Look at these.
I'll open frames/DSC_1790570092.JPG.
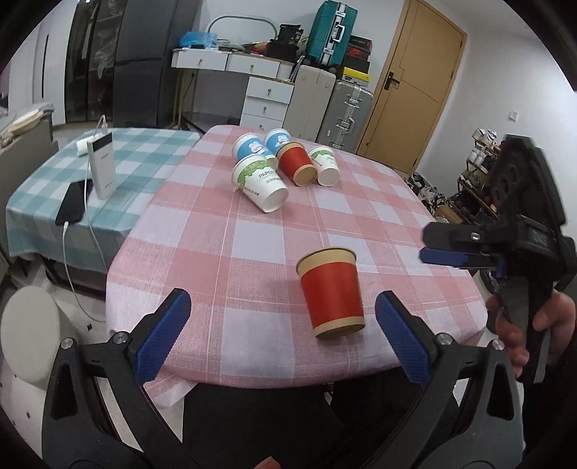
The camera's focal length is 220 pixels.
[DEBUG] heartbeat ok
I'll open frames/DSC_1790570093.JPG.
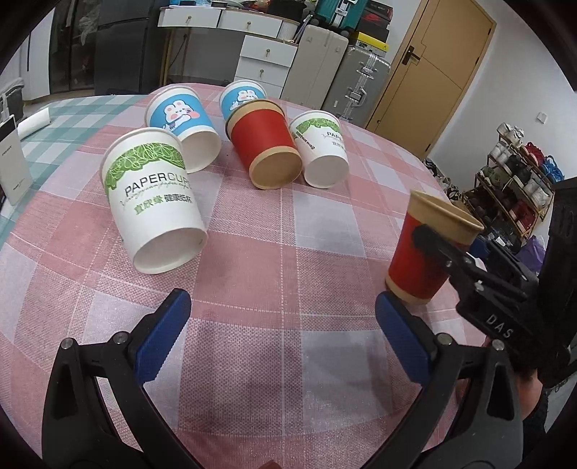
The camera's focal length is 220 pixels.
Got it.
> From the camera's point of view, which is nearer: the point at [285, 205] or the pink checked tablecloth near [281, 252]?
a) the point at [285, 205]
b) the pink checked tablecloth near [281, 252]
b
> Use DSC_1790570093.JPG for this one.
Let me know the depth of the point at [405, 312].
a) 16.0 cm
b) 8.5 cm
b
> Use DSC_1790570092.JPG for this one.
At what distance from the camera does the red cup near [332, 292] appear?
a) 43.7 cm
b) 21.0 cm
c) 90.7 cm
b
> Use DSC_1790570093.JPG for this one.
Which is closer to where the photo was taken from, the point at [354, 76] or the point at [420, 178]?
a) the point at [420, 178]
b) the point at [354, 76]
a
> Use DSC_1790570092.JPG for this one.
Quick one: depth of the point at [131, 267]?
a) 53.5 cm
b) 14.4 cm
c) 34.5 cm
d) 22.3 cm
d
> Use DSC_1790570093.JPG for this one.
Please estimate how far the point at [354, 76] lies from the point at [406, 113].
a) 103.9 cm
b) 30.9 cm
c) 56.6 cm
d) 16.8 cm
a
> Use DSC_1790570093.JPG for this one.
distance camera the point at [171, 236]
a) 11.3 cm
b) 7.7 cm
a
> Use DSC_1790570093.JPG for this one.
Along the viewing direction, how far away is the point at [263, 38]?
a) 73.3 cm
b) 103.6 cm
b
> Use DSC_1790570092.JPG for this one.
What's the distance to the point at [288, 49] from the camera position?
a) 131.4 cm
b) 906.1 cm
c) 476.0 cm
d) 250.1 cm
a
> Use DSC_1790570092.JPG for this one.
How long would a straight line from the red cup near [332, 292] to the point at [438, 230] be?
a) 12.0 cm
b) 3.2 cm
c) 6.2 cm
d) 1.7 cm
a
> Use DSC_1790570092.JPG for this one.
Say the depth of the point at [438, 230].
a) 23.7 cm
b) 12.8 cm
b
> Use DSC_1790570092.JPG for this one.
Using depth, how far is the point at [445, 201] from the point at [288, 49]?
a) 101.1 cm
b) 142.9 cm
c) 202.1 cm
c
